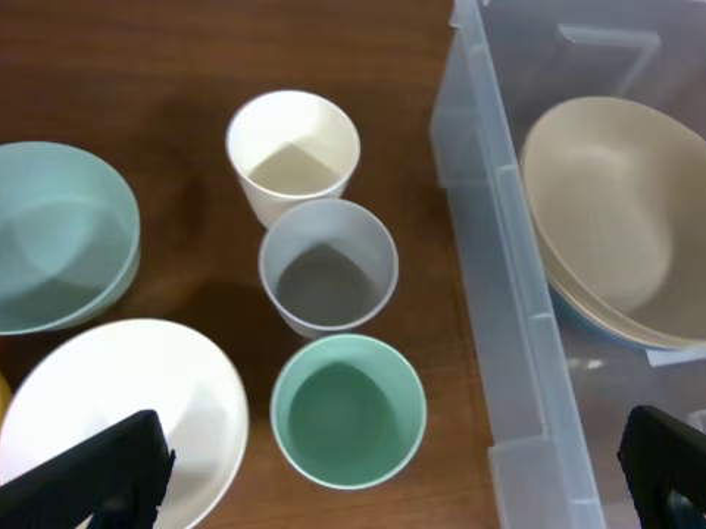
<question>How far ahead of your fingertips is the green cup seen at column 347, row 397, counting only the way the gripper faces?
(a) 176 millimetres
(b) 88 millimetres</question>
<answer>(a) 176 millimetres</answer>
<question>How far ahead of your fingertips is the pale green bowl seen at column 34, row 218, counting only the way the gripper faces?
(a) 226 millimetres
(b) 81 millimetres
(c) 114 millimetres
(d) 161 millimetres</question>
<answer>(a) 226 millimetres</answer>
<question>How far ahead of your fingertips is the white bowl seen at column 138, row 365, counting only the way the gripper faces?
(a) 76 millimetres
(b) 36 millimetres
(c) 334 millimetres
(d) 159 millimetres</question>
<answer>(d) 159 millimetres</answer>
<question>Looking at the gripper, is the pale green bowl seen at column 34, row 218 off to its left or its right?
(a) left
(b) right</question>
<answer>(a) left</answer>
<question>Is the green cup seen at column 347, row 397 on the left or right of the gripper as seen in the photo?
(a) left
(b) right</question>
<answer>(a) left</answer>
<question>Find the left/right offset of the white bowl seen at column 138, row 365 relative to the tips of the gripper.
(a) 158 millimetres to the left
(b) 158 millimetres to the right</question>
<answer>(a) 158 millimetres to the left</answer>
